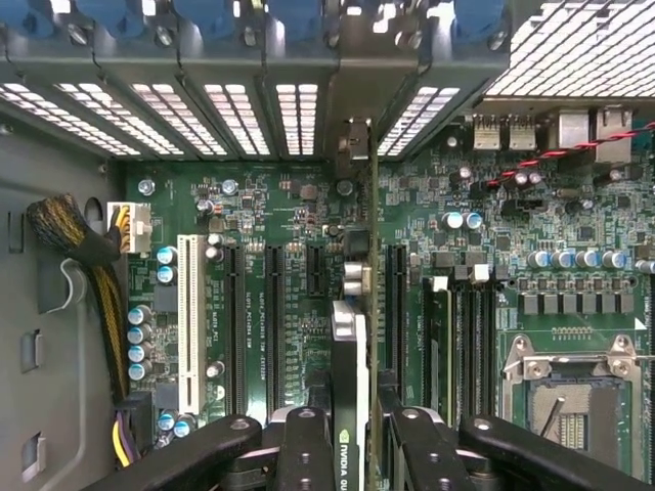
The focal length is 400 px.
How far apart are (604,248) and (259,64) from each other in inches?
8.12

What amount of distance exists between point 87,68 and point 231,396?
0.523 feet

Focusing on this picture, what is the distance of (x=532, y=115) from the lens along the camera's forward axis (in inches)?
7.52

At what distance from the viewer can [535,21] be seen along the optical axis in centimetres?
11.7

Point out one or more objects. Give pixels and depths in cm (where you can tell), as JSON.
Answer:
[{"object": "motherboard", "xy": [491, 256], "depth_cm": 21.2}, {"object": "gpu", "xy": [350, 389]}]

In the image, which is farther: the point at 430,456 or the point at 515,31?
the point at 515,31

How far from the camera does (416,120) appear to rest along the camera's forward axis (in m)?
0.144

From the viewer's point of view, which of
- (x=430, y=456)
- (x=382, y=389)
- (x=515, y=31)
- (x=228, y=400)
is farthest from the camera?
(x=228, y=400)

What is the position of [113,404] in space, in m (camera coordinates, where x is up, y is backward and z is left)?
(-0.078, -0.201, 0.108)

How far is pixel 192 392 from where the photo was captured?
0.194 m

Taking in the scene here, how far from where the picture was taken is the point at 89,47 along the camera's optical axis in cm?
9.6

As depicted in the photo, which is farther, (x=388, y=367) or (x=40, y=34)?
(x=388, y=367)

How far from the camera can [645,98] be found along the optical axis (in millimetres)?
177

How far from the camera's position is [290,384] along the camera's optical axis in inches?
8.17

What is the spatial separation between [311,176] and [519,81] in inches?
4.02

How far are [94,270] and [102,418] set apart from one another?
74 mm

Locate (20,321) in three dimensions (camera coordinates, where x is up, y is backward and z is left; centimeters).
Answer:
(-2.5, -14.0, 10.7)

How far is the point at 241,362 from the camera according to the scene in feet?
0.674
